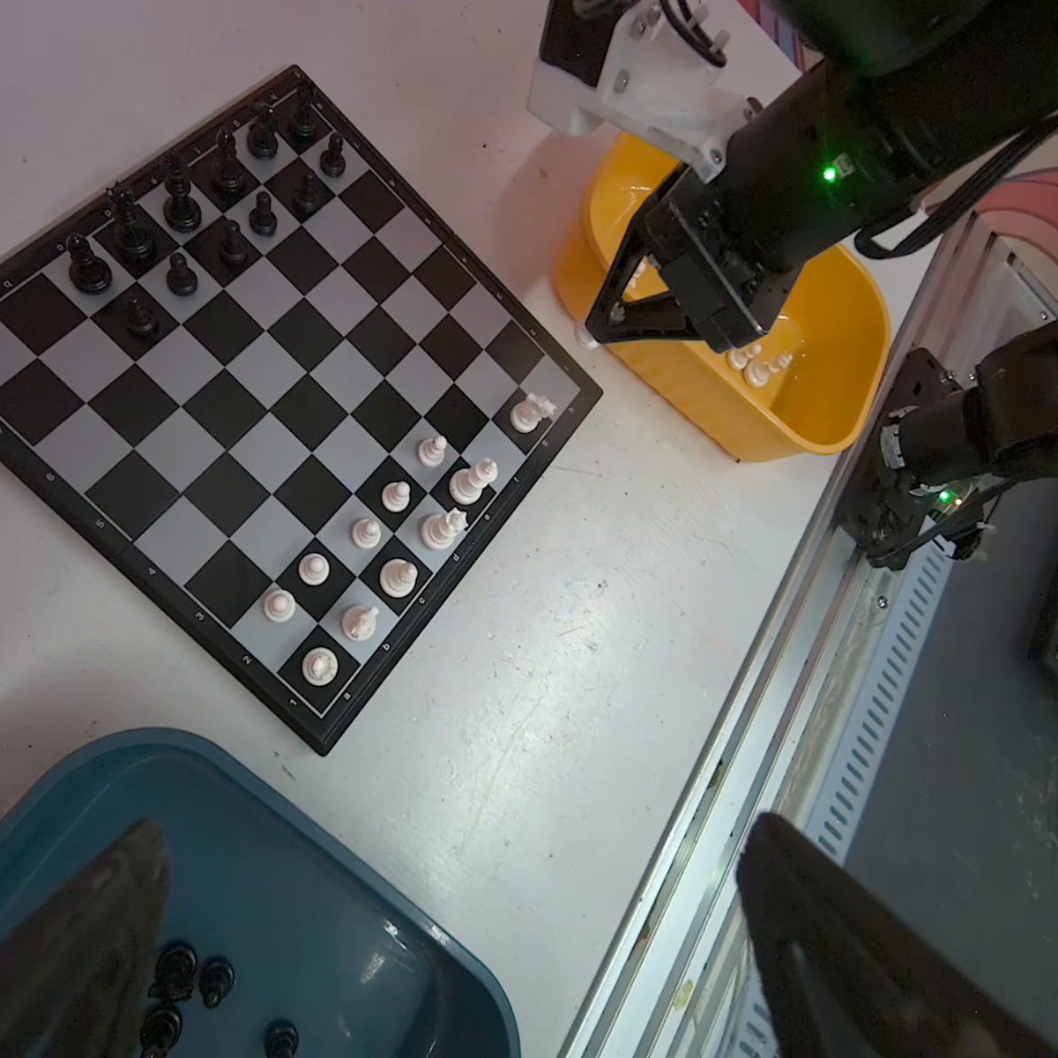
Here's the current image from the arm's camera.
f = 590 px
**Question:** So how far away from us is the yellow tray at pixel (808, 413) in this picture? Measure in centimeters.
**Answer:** 45.2 cm.

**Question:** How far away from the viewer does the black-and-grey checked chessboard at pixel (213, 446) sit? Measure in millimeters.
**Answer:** 321 mm.

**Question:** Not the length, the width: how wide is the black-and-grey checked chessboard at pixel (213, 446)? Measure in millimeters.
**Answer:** 284 mm.

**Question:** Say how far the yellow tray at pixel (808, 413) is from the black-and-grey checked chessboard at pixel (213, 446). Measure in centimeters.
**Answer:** 42.4 cm.

